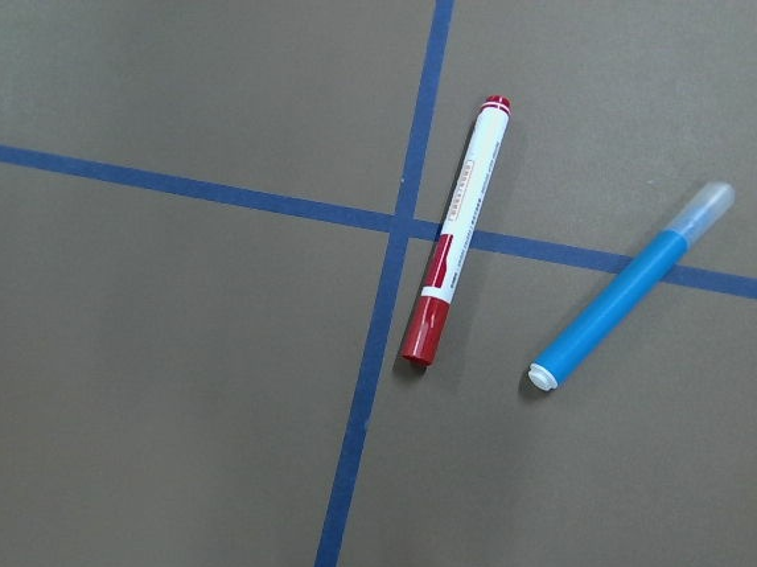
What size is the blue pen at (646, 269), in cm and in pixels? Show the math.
Physical span ≈ 13.6 cm
Edge pixels: (535, 385), (728, 184)
Span in the image = √((728 − 535)² + (385 − 184)²) = 279 px
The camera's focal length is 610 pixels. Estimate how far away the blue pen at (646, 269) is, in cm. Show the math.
Depth = focal length × physical span / span in the image = 610 × 13.6 / 279 = 29.7 cm
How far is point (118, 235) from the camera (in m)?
0.33
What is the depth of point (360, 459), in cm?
28.8
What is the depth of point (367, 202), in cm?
31.8
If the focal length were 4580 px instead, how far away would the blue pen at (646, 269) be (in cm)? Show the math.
Depth = focal length × physical span / span in the image = 4580 × 13.6 / 279 = 223.3 cm
